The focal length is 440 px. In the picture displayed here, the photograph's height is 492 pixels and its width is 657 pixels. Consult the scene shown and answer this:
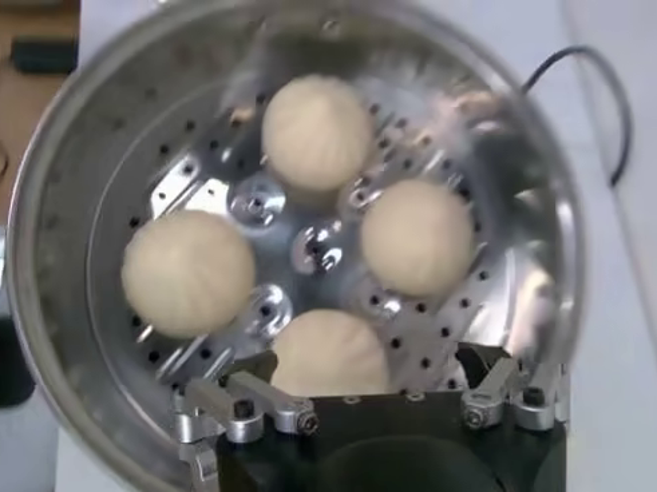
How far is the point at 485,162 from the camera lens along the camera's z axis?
302mm

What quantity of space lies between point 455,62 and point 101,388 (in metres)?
0.281

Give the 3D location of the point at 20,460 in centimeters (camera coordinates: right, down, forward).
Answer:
(-55.3, 38.6, 79.8)

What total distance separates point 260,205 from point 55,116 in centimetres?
12.4

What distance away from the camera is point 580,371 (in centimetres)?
45.4

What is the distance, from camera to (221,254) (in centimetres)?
25.1

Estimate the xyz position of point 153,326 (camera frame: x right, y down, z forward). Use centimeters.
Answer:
(-10.1, 4.7, 25.8)

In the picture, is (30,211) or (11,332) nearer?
(30,211)

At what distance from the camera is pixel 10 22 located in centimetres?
132.0

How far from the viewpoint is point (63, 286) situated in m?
0.244

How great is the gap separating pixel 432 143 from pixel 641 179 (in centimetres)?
31.6

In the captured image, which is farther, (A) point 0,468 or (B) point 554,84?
(A) point 0,468

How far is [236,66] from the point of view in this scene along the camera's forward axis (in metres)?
0.313

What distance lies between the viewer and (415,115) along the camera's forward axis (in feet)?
1.071

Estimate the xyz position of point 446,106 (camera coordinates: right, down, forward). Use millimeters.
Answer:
(84, -99, 311)

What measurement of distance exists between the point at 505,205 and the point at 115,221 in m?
0.257

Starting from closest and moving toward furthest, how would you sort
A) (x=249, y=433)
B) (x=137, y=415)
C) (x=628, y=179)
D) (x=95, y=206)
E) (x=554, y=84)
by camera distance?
(x=249, y=433), (x=137, y=415), (x=95, y=206), (x=628, y=179), (x=554, y=84)

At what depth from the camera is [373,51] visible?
0.306 metres

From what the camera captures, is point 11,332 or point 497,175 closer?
point 497,175

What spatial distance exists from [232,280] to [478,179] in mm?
181

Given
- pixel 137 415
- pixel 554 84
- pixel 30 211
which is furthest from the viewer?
pixel 554 84

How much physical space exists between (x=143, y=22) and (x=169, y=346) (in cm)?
18.8

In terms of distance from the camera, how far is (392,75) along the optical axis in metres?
0.321
